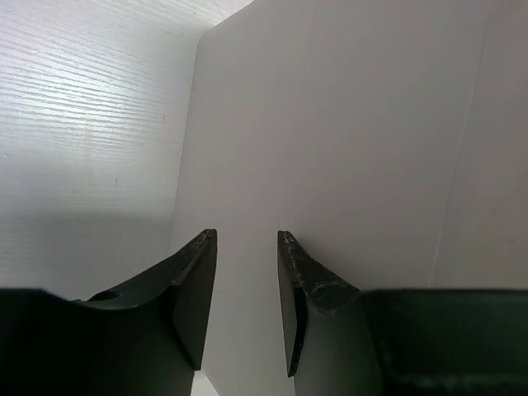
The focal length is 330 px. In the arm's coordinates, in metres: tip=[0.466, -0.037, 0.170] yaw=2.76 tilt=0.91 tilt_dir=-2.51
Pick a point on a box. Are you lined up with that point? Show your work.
Box: pixel (347, 124)
Spot straight below the gripper: (151, 198)
Gap right in the picture ≈ 0.028 m
Gap up in the picture ≈ 0.050 m
Picture right, in the arm's axes = (cos(yaw), sin(yaw)) = (cos(2.76), sin(2.76)) = (-0.928, 0.372)
Picture up, in the arm's axes = (-sin(yaw), cos(yaw)) = (-0.372, -0.928)
Move = gap right * picture right + gap up * picture up = 0.028 * (-0.928, 0.372) + 0.050 * (-0.372, -0.928) = (-0.045, -0.036) m
New position = tip + move = (0.466, -0.037) + (-0.045, -0.036) = (0.421, -0.073) m
Distance to move = sqrt((-0.045)^2 + (-0.036)^2) = 0.058 m
Lined up (within 0.02 m)? 0.058 >= 0.02, so no
